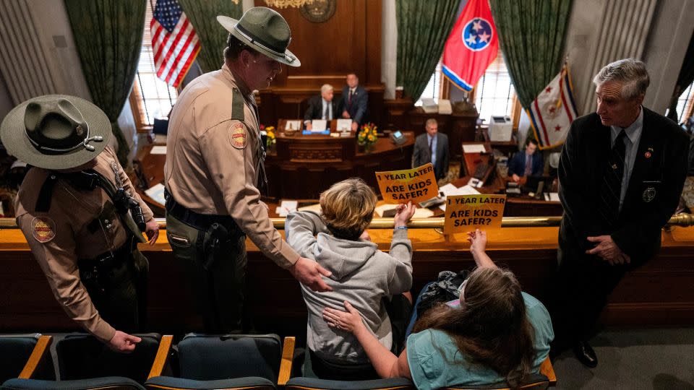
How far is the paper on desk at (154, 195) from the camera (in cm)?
519.9
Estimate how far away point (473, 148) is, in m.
7.219
